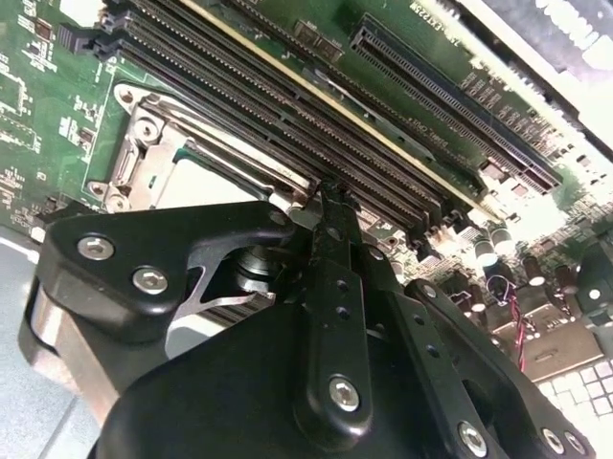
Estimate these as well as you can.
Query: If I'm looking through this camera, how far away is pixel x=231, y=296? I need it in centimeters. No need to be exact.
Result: 10 cm
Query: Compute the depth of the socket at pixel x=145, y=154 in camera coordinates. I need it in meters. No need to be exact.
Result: 0.16 m
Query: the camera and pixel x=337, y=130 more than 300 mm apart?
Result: Nope
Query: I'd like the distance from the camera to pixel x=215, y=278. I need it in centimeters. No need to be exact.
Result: 10 cm
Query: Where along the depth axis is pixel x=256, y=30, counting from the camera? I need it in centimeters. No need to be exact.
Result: 12 cm
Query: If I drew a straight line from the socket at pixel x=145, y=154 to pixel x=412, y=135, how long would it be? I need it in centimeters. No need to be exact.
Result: 11 cm
